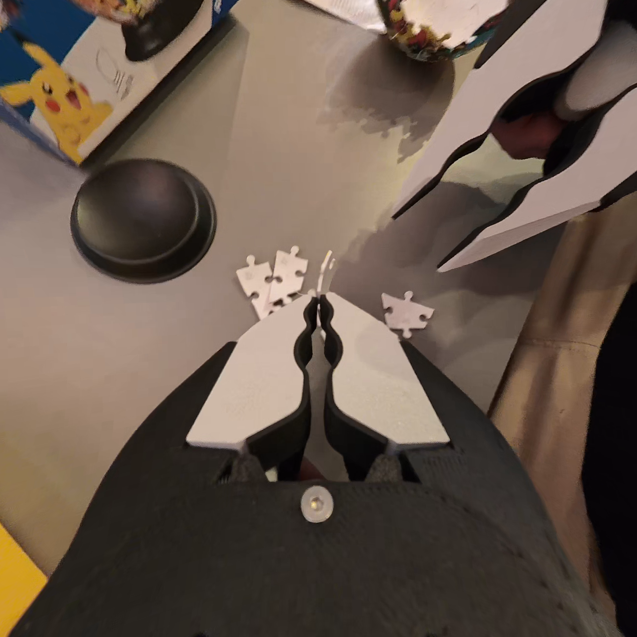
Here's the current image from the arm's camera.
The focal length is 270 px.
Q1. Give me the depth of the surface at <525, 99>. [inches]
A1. 4.7 inches

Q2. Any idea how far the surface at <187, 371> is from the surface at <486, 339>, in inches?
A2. 8.5 inches

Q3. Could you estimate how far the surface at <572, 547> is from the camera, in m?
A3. 0.182 meters

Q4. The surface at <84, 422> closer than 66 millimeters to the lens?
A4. no

